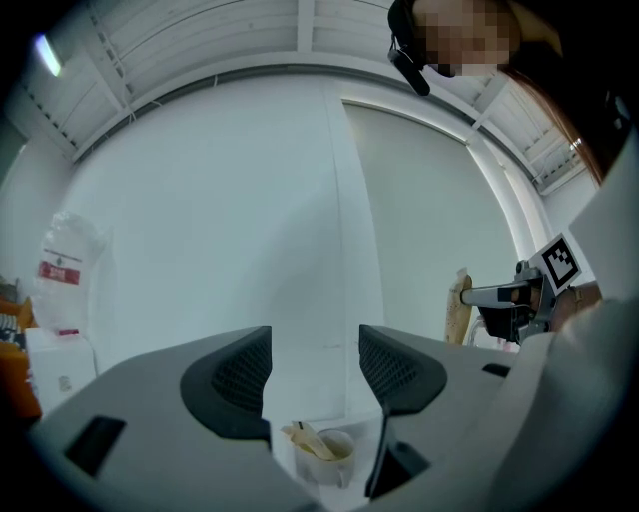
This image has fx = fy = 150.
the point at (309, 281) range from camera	37.7 cm
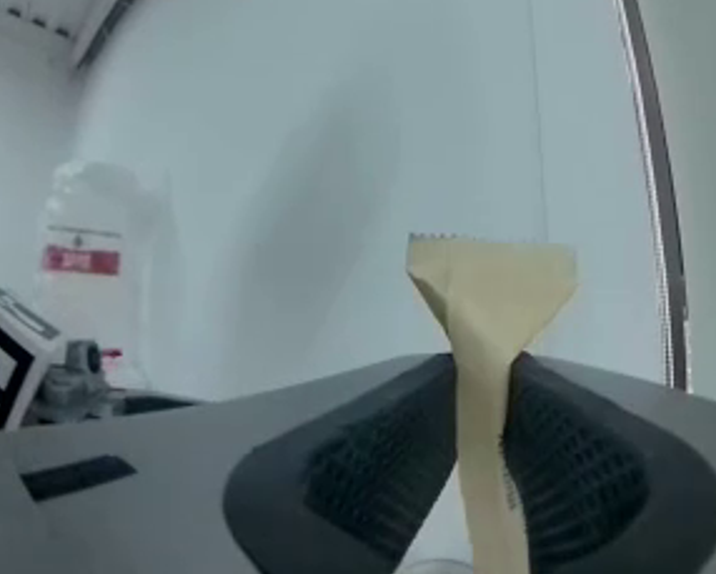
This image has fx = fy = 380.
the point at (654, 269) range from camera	27.4 cm
